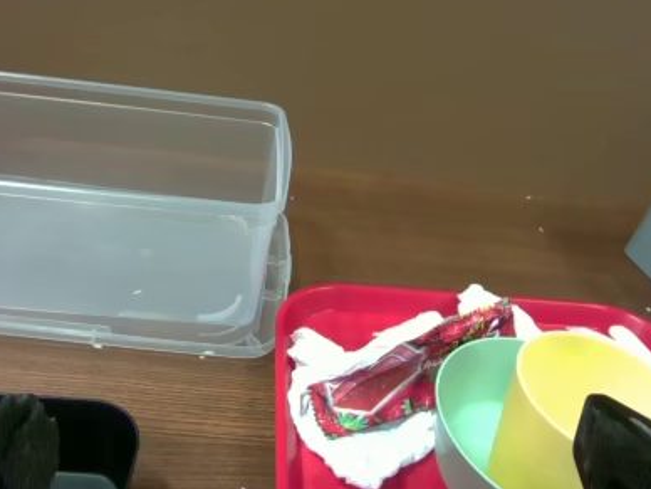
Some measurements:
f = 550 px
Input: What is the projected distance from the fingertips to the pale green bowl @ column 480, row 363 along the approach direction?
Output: around 17.7 centimeters
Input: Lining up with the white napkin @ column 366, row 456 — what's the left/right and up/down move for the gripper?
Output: 2.6 centimeters to the right, 15.8 centimeters down
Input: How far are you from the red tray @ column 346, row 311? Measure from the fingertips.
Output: around 30.2 centimeters
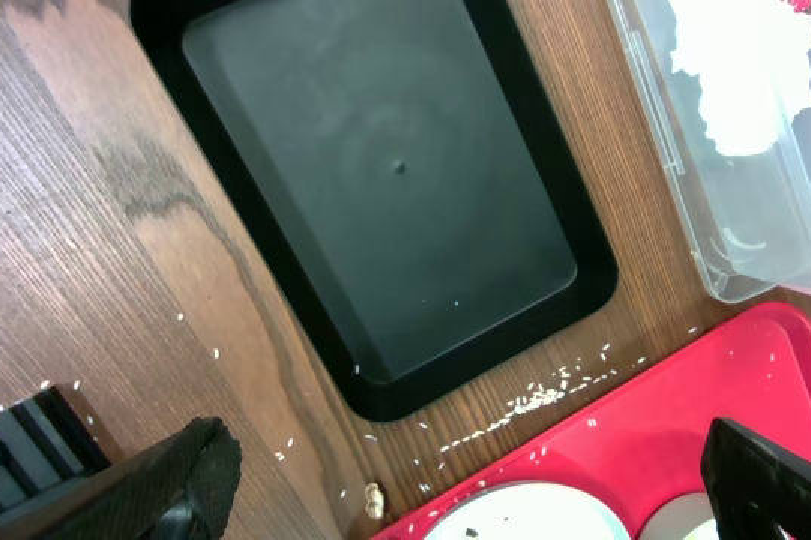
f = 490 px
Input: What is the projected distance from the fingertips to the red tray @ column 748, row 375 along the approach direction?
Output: around 24.2 centimeters
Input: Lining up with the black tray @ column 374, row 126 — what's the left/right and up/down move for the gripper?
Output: 6.0 centimeters to the left, 1.9 centimeters up
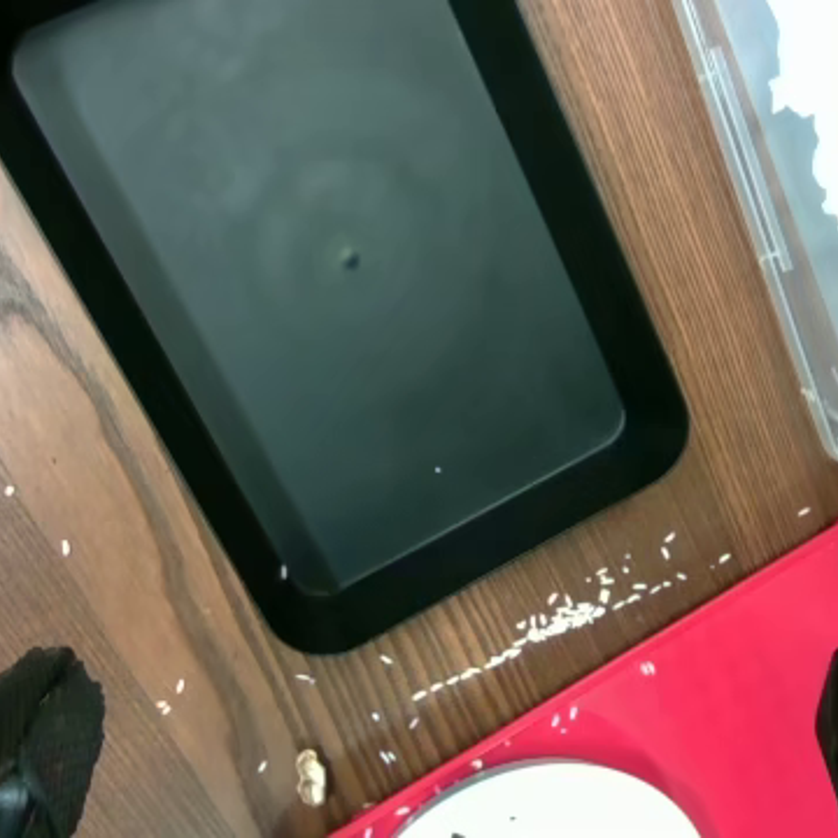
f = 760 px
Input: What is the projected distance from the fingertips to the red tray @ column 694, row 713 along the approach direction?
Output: around 20.1 centimeters
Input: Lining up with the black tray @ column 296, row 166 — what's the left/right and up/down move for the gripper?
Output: 6.6 centimeters to the left, 3.1 centimeters up
